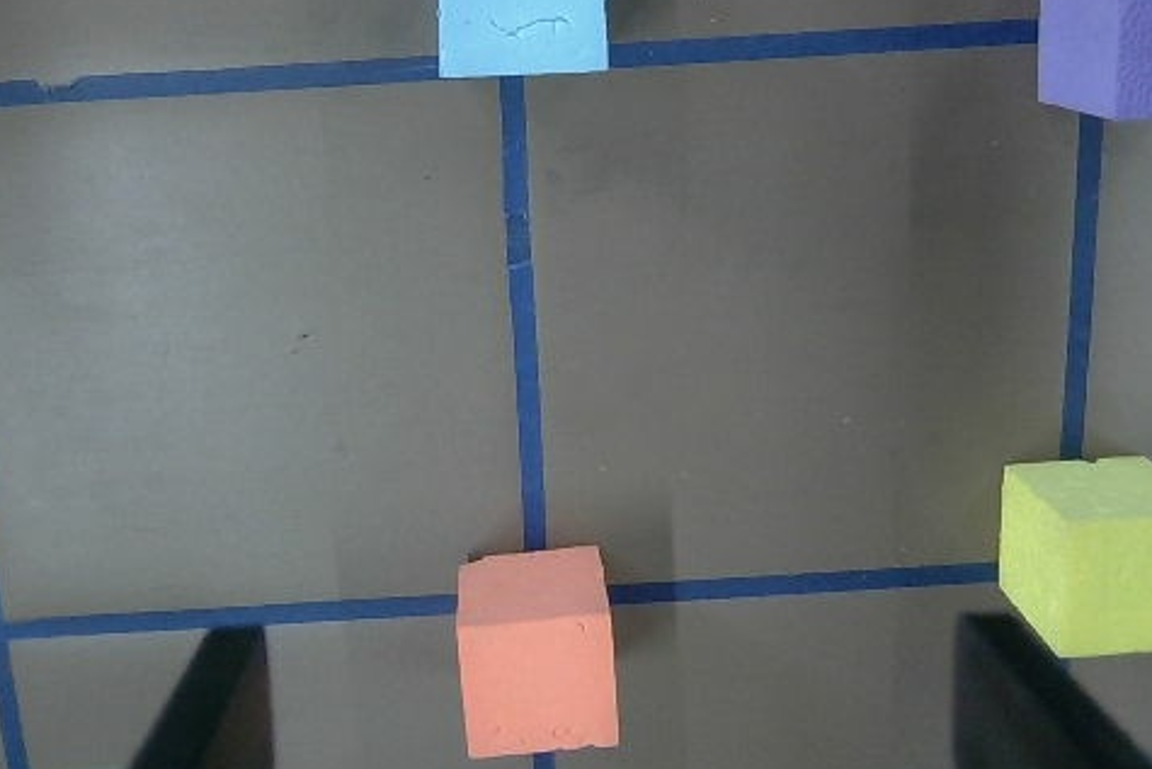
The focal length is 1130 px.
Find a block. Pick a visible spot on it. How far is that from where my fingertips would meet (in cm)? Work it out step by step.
Where the fingertips would meet: pixel (604, 644), depth ~ 16.0 cm
Block: pixel (1107, 542), depth ~ 43.6 cm
Forward = object depth - fingertip depth = 43.6 - 16.0 = 27.6 cm
Right of the fingertips ~ 21.5 cm
Down from the fingertips ~ 6.0 cm
Straight-line distance = sqrt(forward**2 + right**2 + down**2) = sqrt(27.6**2 + 21.5**2 + 6.0**2) = 35.5 cm
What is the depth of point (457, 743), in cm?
51.9
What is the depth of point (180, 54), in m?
0.45
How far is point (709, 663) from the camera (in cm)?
51.2
